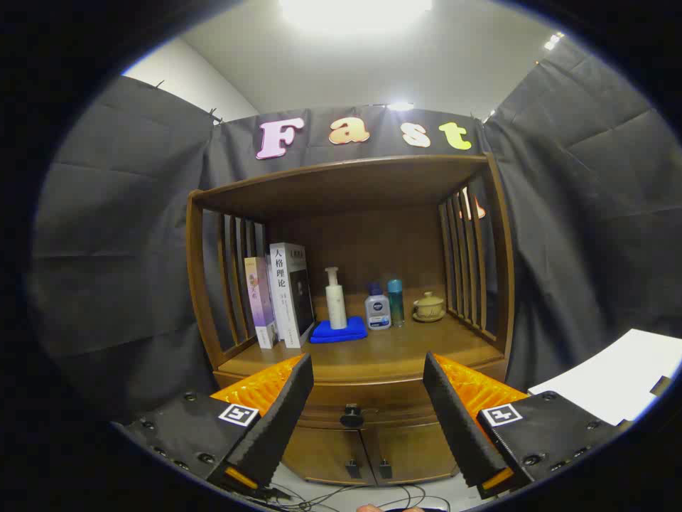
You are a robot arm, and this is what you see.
Determine the distance from the blue cloth at pixel (329, 335) to point (348, 261). Give it in m. Return JSON.
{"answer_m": 0.258}

Who is nearer to the camera, the blue cloth at pixel (329, 335) or point (347, 170)? Return JSON.
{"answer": "point (347, 170)"}

I want to know how far the closed drawer at pixel (361, 404) is from the camera. Give it in m. Return JSON.
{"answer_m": 0.307}

Quick one: depth of the wooden countertop at pixel (403, 352) in m? Return JSON.
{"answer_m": 0.403}

Point (548, 287) — depth in m? Return JSON.
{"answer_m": 0.689}

For this photo, is point (283, 305) or point (567, 308) closer to the camera? Return JSON.
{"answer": "point (283, 305)"}

Camera-to-point (202, 301) range in m? Return JSON.
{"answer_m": 0.384}

Checking: how far is the closed drawer at pixel (361, 404) from the wooden countertop at pixel (403, 352) in m? Return JSON.
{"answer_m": 0.148}

